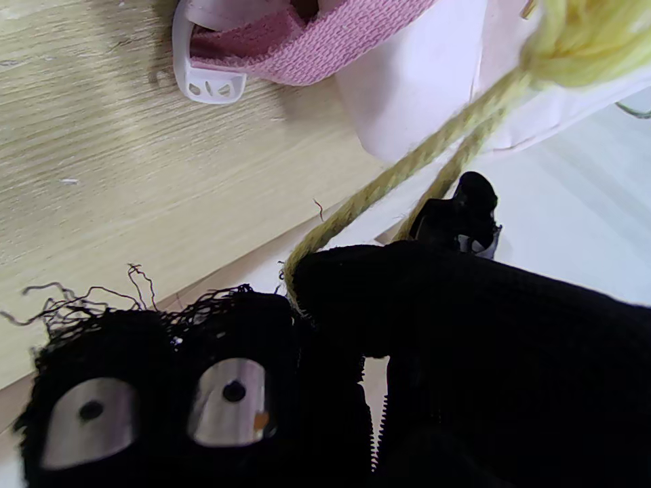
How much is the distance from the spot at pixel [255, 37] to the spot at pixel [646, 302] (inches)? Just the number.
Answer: 22.5
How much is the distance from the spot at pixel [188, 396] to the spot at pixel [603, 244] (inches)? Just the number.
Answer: 23.3
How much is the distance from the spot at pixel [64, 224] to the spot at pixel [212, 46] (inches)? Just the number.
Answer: 5.0
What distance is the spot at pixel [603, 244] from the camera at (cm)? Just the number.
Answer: 50.8
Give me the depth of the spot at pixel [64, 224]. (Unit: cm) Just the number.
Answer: 18.9
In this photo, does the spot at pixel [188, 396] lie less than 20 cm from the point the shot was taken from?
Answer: yes
